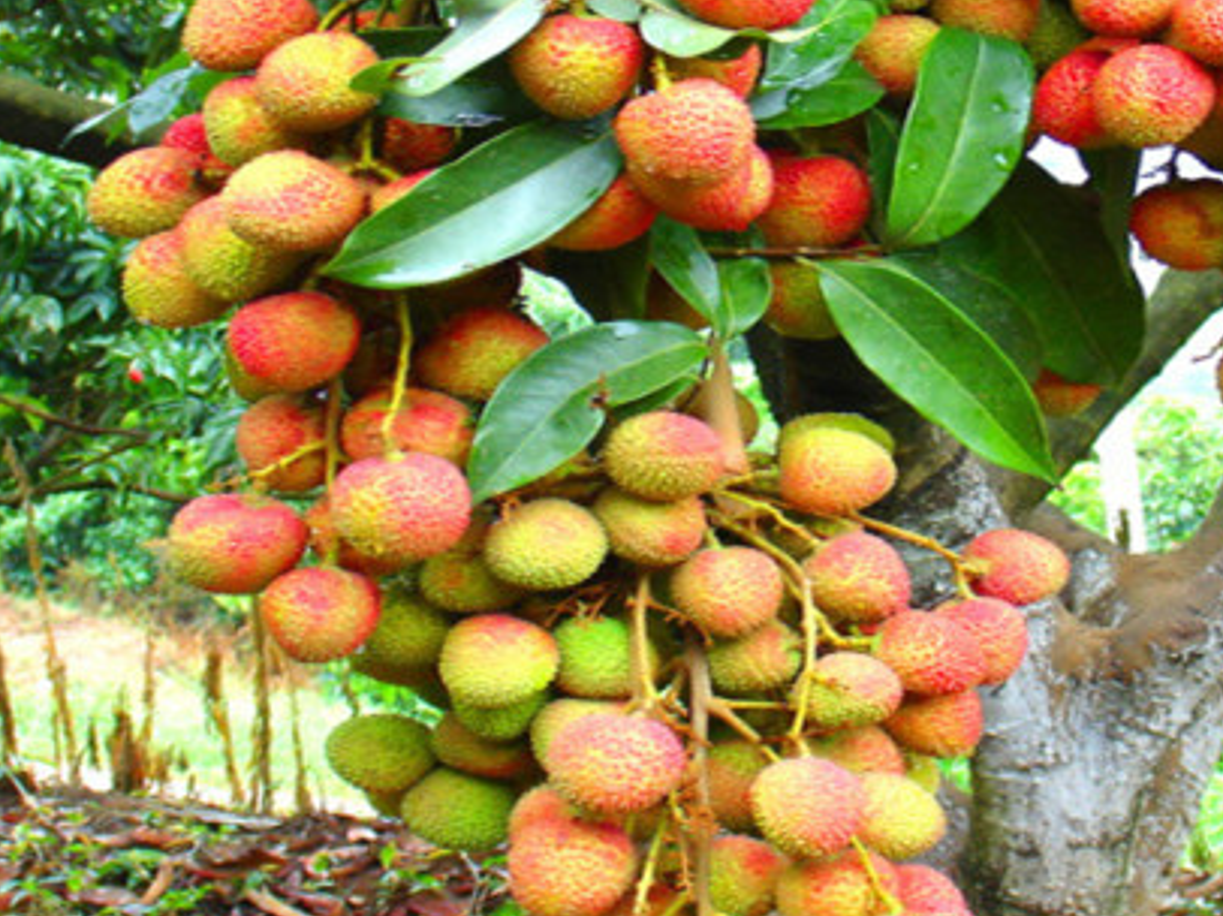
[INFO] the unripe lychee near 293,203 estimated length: 0.032 meters
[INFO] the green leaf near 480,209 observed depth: 0.558 meters
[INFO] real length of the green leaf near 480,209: 0.070 meters
